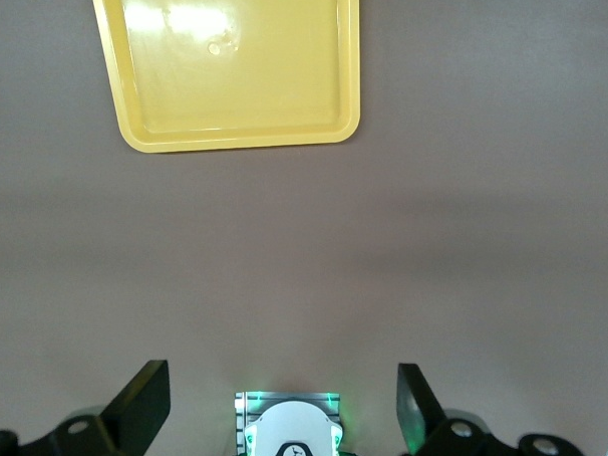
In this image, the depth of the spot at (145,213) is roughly 608 millimeters.
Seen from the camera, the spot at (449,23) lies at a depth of 524 millimeters.
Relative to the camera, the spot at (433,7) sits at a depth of 517 millimeters.
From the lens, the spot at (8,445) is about 100 millimeters away.
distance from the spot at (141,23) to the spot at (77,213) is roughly 298 millimeters
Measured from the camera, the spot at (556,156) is 587 millimeters away.
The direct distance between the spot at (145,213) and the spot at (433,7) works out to 512 millimeters.
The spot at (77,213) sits 607 millimeters from the camera.
